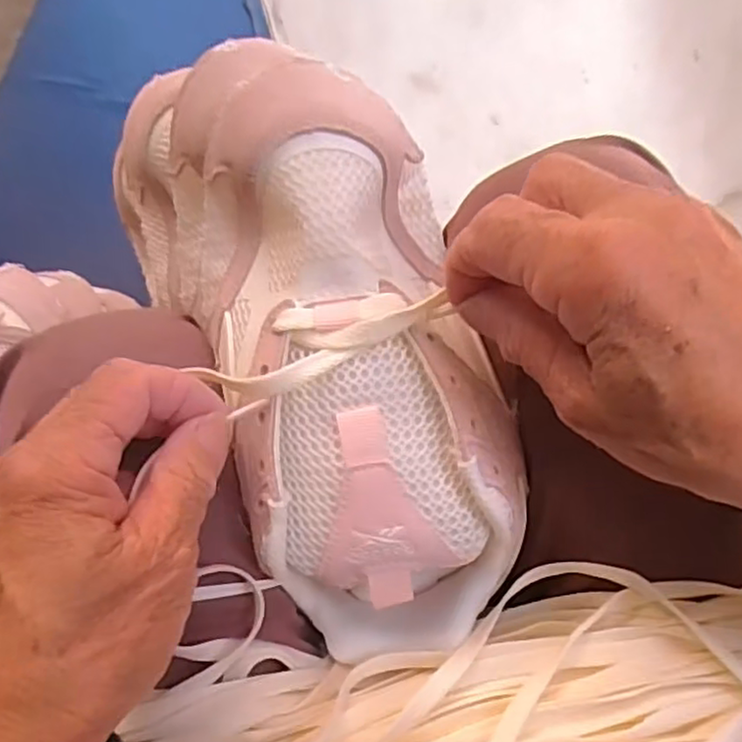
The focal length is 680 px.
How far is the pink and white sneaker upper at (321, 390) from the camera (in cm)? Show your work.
Opposite edges: (219, 45), (443, 649)
Real size: about 24.6 cm
Apparent size = sqrt((443 - 219)^2 + (649 - 45)^2) = 644 px
Distance = focal length * real size / apparent size = 680 * 24.6 / 644 = 26.0 cm
